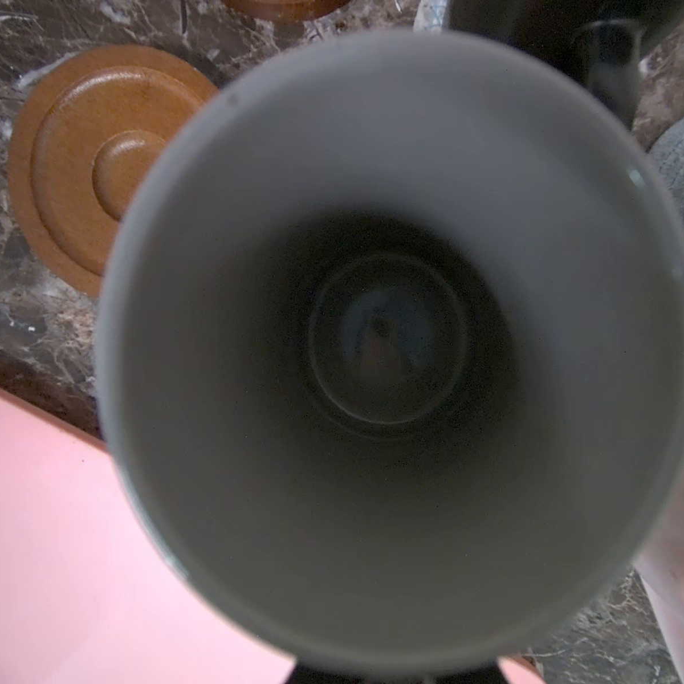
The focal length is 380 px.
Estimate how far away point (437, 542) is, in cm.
7.2
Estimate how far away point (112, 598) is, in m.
0.190
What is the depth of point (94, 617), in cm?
19.1
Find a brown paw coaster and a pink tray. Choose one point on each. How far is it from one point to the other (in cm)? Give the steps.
Brown paw coaster: pixel (110, 105), depth ≈ 17.5 cm
Pink tray: pixel (12, 580), depth ≈ 18.8 cm
Offset in the image plane ≈ 21.9 cm
Depth offset = 18.8 - 17.5 = 1.3 cm
Total distance = sqrt(offset in the image plane^2 + depth offset^2) = sqrt(21.9^2 + 1.3^2) = 21.9 cm
